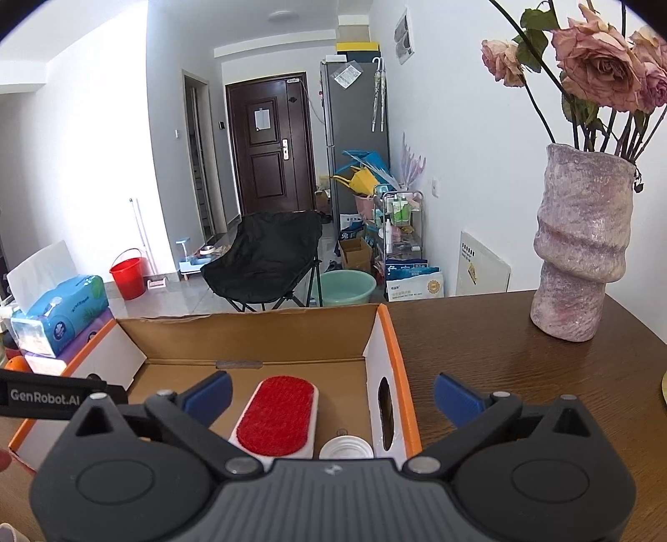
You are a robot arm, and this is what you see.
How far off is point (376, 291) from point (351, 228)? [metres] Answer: Approximately 0.79 meters.
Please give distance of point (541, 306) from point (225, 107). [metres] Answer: Approximately 4.69 meters.
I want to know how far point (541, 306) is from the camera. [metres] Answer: Approximately 0.35 meters.
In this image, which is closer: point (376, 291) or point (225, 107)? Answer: Point (376, 291).
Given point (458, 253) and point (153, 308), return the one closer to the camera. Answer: Point (458, 253).
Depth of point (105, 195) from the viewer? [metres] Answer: Approximately 2.07 meters.
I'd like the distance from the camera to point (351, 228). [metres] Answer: Approximately 2.56 meters.
